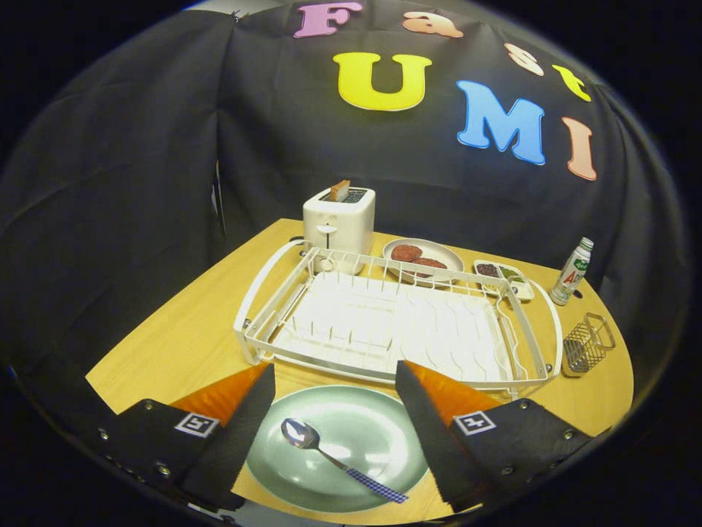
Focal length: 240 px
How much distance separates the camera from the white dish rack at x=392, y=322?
Close to 15.1 inches.
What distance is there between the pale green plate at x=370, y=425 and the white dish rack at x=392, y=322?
About 8.0 inches apart.
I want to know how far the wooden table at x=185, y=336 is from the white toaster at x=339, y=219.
Roughly 14.2 inches.
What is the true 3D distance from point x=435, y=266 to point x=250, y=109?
Just about 35.4 inches.
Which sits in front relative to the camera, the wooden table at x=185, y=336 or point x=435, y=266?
Pretty sure it's the wooden table at x=185, y=336.
